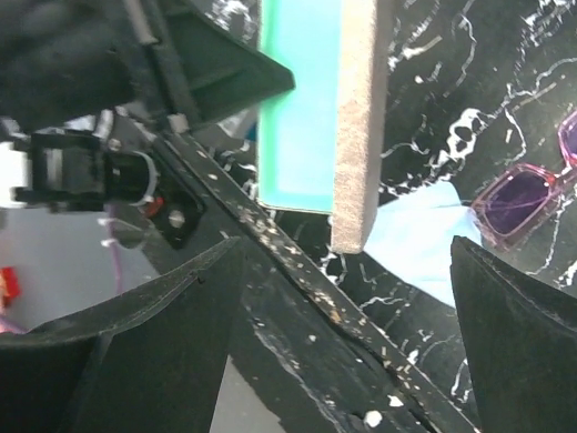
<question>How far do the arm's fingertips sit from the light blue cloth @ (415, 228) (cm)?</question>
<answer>22.9 cm</answer>
